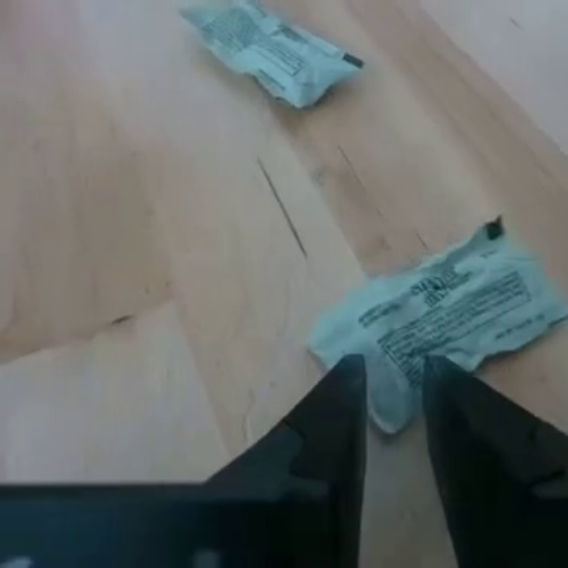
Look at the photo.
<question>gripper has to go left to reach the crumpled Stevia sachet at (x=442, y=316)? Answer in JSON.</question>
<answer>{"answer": false}</answer>
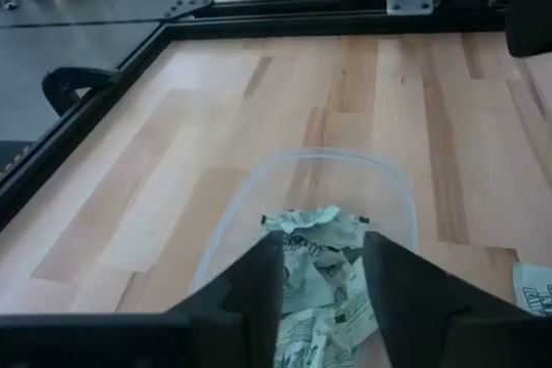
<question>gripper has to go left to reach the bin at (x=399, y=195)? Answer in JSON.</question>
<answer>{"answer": false}</answer>
